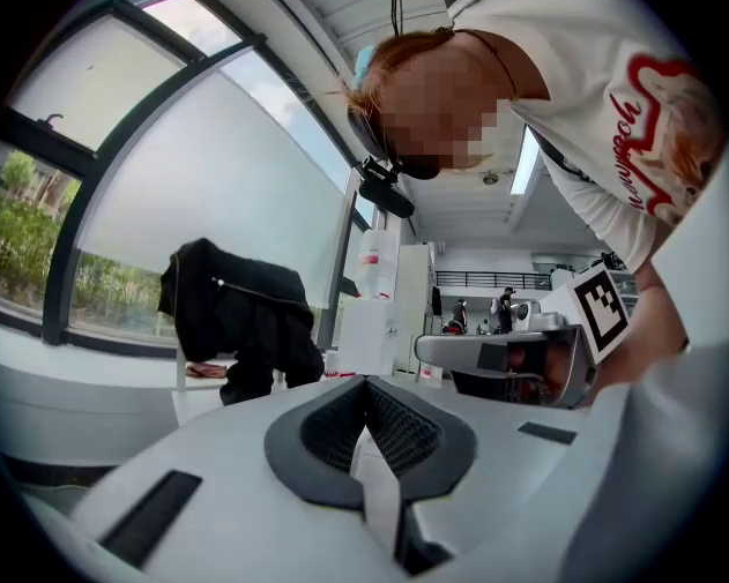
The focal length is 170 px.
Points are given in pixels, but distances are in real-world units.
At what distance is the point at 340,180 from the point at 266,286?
1819mm

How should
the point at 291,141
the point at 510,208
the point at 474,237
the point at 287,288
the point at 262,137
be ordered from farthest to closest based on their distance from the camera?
the point at 474,237 → the point at 510,208 → the point at 291,141 → the point at 262,137 → the point at 287,288

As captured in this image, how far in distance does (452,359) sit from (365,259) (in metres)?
1.058

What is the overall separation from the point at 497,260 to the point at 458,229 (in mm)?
5160

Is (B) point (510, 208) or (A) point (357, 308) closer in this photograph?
(A) point (357, 308)

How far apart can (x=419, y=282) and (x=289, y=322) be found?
2028 millimetres

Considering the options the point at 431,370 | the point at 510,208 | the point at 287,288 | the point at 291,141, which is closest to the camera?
the point at 287,288

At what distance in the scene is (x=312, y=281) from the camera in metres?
1.460

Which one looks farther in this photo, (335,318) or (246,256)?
(335,318)

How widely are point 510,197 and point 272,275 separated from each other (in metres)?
3.720

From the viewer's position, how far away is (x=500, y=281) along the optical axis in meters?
6.960

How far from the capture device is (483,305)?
7001 millimetres

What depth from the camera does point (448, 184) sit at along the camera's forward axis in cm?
243.3

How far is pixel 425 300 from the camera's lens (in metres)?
2.207

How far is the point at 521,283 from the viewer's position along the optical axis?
652.8cm

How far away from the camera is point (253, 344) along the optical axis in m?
0.415

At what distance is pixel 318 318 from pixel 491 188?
3.282 metres

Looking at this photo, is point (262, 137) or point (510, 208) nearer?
point (262, 137)

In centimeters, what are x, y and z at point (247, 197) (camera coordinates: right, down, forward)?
(-72.2, -57.7, 87.4)

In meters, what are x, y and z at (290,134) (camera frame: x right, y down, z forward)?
(-0.611, -1.298, 1.068)

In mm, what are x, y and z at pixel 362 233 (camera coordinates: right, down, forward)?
(-31, -780, 2266)

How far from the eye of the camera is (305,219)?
4.385ft

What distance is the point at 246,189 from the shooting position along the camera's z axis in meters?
0.855
